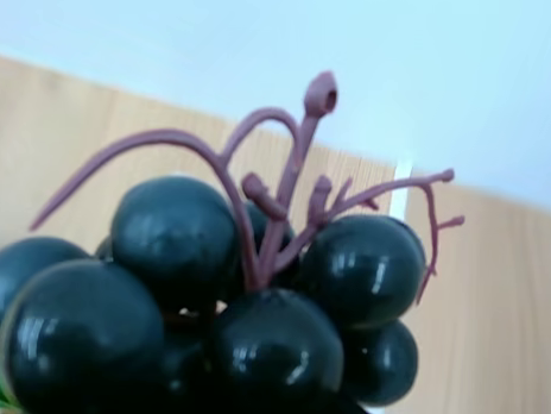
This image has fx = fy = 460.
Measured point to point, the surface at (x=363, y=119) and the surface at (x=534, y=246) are 17.5 centimeters apart.
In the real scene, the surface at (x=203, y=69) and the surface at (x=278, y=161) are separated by 8.5 centimeters, point to point.
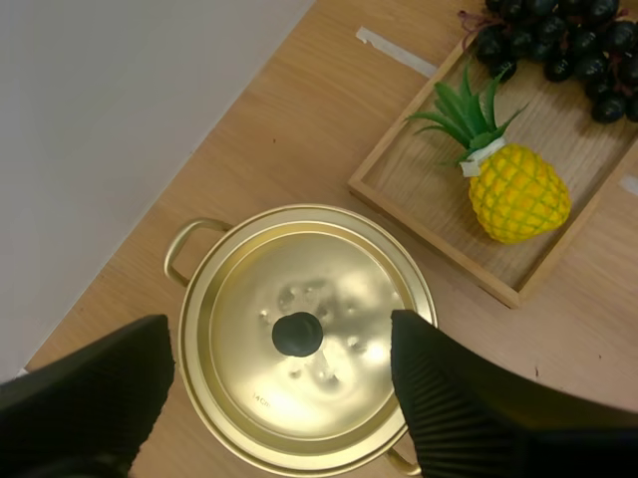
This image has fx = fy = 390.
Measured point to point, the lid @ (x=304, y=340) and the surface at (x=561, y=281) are 20.7 centimeters apart.
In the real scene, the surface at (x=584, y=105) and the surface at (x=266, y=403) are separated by 33.0 centimeters, point to point.
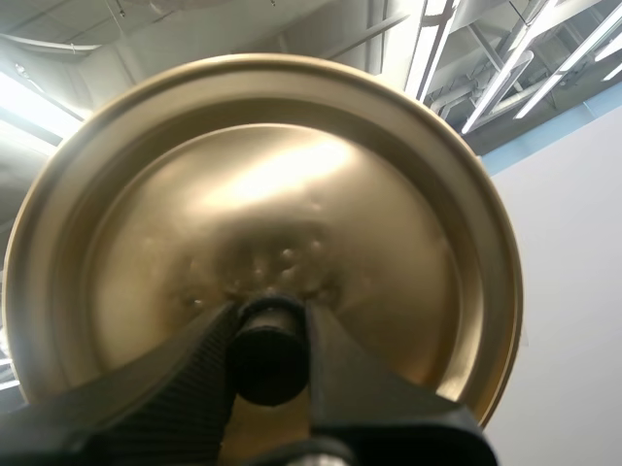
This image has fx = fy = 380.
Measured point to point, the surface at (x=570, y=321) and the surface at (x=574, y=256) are 8.3 centimeters apart.
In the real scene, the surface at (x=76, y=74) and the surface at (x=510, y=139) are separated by 447.5 centimeters, point to point.
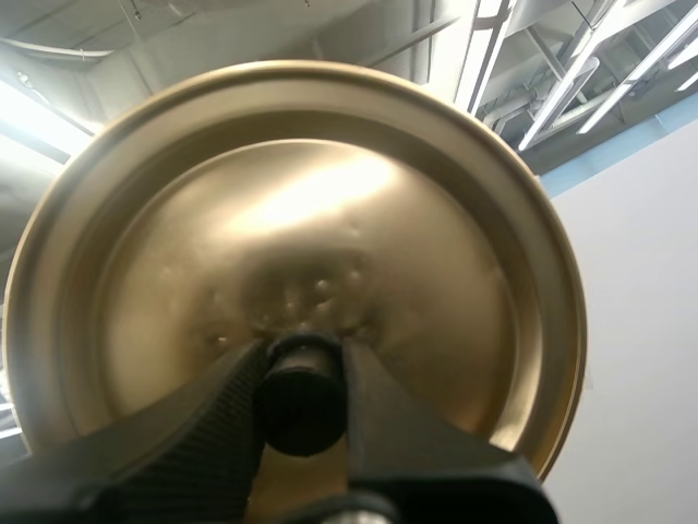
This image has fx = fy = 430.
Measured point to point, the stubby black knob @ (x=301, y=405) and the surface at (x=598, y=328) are 47.7 centimeters apart.
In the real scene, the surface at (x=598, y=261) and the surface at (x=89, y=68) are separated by 178.9 centimeters, point to point.
